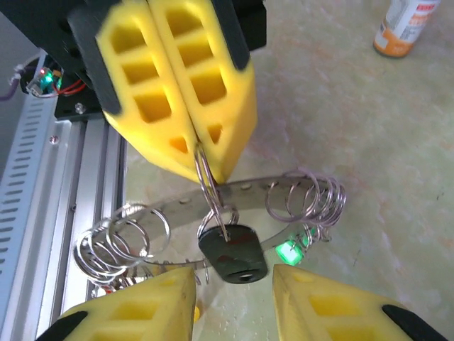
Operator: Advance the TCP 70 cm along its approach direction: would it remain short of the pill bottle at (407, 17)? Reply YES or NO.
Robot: NO
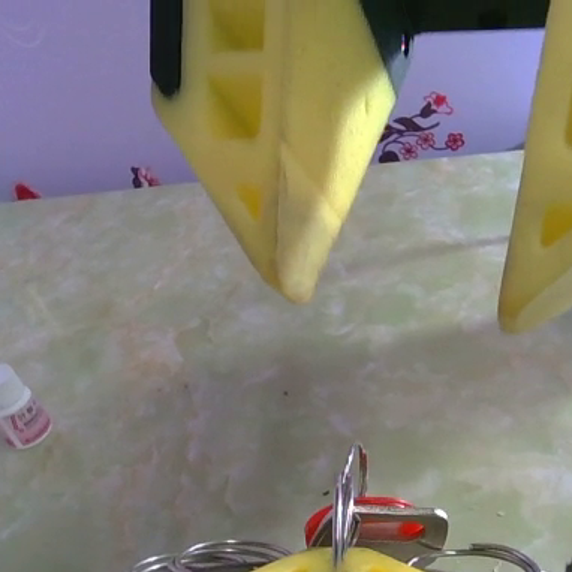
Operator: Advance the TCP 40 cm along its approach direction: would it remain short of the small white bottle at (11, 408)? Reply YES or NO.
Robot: NO
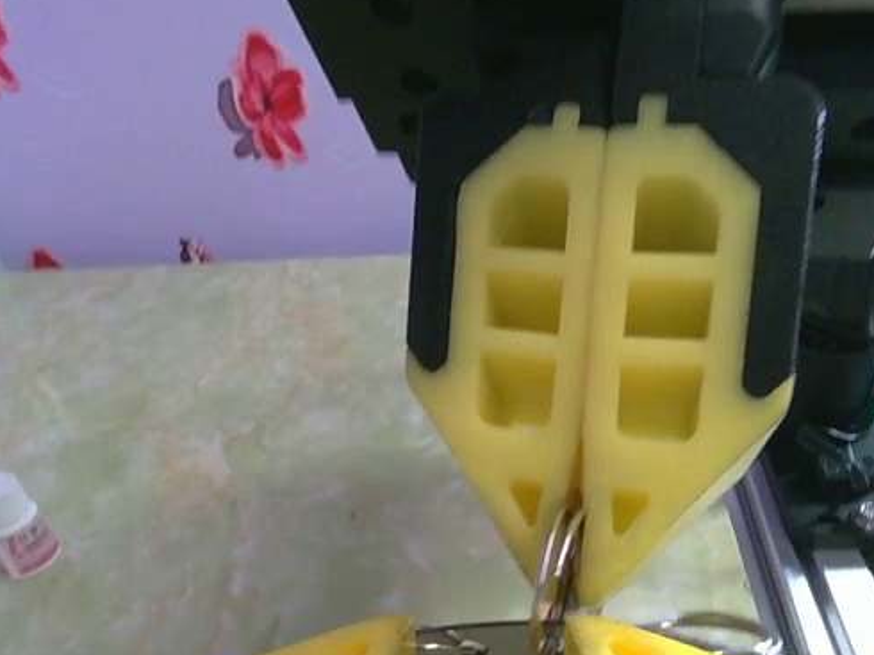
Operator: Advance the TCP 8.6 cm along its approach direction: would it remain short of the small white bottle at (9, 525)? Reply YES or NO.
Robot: YES
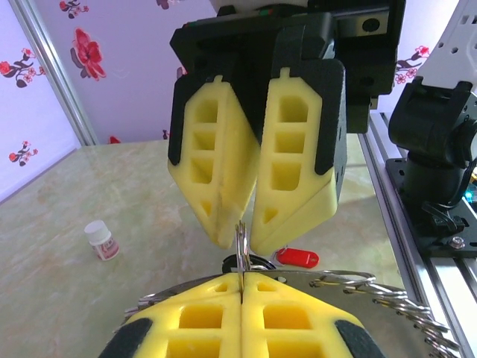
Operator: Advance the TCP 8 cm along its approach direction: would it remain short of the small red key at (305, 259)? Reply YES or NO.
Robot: YES
